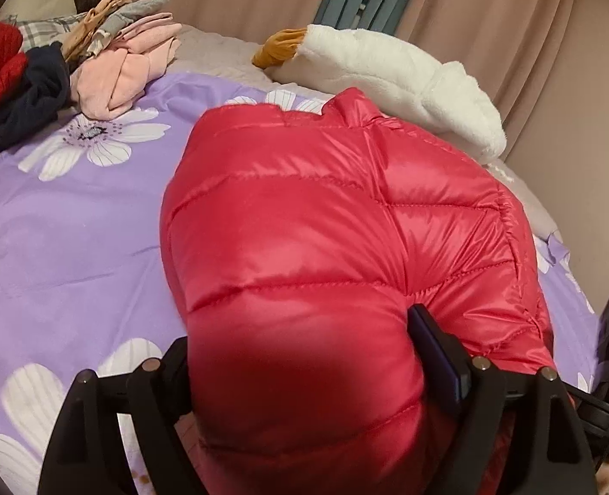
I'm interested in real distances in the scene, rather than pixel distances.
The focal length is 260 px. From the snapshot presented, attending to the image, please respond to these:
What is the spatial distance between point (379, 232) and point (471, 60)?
1365 mm

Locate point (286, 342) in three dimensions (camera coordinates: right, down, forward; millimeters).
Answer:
(-5, 27, 72)

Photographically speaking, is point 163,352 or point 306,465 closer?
point 306,465

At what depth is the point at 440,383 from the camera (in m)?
0.070

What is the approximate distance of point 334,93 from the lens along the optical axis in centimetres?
47.1

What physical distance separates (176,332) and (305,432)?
12.2cm

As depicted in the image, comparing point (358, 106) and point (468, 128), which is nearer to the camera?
point (358, 106)

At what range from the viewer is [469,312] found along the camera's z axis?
4.33 inches

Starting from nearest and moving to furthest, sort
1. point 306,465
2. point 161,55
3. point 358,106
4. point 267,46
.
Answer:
point 306,465, point 358,106, point 161,55, point 267,46

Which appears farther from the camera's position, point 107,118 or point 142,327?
point 107,118

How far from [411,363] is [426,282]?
0.160 ft

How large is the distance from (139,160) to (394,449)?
346 millimetres

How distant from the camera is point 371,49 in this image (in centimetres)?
40.0

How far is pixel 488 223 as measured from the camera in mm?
127

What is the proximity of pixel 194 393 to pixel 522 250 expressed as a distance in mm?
187

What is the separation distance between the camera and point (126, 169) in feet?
0.802

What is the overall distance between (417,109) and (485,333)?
1.507ft

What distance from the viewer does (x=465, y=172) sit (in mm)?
135

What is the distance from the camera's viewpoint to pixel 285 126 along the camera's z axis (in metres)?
0.111

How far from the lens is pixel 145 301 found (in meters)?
0.157

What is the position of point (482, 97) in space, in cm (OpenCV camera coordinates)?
(40.9, -34.8, 43.7)

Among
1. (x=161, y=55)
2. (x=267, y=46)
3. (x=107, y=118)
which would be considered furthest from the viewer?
(x=267, y=46)

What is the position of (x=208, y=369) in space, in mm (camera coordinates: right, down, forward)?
(-30, 37, 71)
